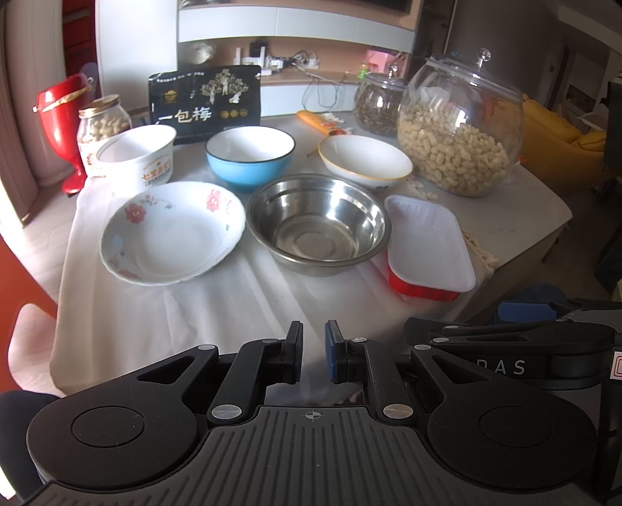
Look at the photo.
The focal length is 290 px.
[INFO] camera-to-spot at [353, 267] distance: 35.9 centimeters
[INFO] which farther the spot at [432, 48] or the spot at [215, 241]: the spot at [432, 48]
[INFO] depth of the spot at [125, 140]: 42.2 centimeters
[INFO] the spot at [225, 53] camera depth: 153.1 centimeters
